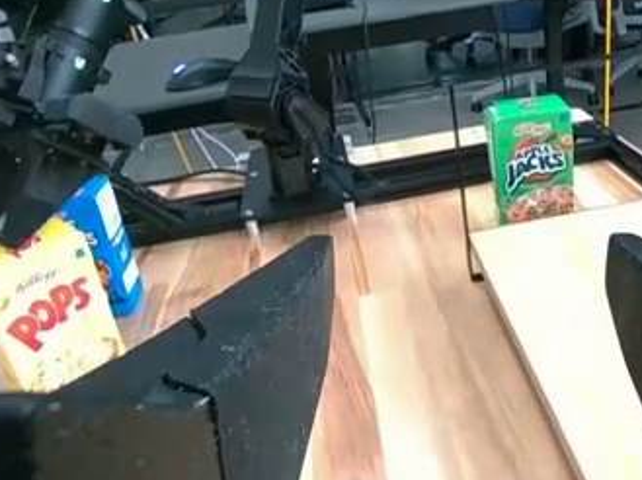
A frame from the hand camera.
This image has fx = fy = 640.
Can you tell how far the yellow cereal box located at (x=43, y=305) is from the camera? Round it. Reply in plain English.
44 centimetres from the camera.
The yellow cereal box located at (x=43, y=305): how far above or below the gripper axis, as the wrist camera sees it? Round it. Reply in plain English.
You need 20 centimetres down.
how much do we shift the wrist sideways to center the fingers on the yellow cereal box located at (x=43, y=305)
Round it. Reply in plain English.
Estimate: 27 centimetres to the left.
